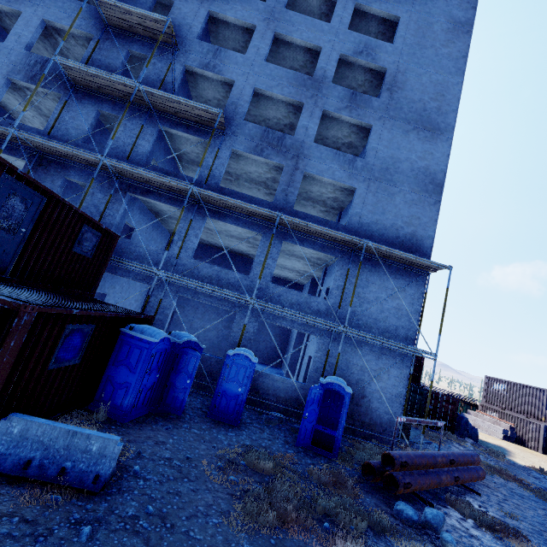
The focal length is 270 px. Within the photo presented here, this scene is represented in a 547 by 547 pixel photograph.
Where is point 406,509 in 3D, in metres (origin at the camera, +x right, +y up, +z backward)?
(3.28, -5.84, -6.75)

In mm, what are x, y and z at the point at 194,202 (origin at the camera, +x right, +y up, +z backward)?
(-3864, 3446, -13367)

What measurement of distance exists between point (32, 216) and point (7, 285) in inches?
70.5

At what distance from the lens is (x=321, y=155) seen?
1466 cm

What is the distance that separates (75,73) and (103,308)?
1282cm

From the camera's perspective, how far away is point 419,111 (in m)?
15.7

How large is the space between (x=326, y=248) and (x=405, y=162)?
673 centimetres

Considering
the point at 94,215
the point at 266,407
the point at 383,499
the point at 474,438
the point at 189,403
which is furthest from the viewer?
the point at 474,438

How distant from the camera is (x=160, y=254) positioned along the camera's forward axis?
13.0 metres

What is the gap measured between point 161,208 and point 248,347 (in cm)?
954

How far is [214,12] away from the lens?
1585cm

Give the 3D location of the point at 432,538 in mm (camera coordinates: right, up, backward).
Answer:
(3587, -6004, -6188)

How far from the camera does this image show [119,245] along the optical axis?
12.9 metres

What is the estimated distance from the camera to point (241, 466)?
682 centimetres

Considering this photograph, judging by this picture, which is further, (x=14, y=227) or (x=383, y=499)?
(x=383, y=499)

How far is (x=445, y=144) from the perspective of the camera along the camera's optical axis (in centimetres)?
1539

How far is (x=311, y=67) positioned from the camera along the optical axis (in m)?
17.8

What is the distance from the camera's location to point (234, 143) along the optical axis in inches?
566

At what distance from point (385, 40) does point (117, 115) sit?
18.2 metres

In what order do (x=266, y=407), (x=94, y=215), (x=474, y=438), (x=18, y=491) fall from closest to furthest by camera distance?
(x=18, y=491), (x=266, y=407), (x=94, y=215), (x=474, y=438)

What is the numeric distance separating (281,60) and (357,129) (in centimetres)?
716

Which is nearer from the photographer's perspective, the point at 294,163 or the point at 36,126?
the point at 294,163

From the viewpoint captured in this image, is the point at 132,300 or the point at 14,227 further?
the point at 132,300
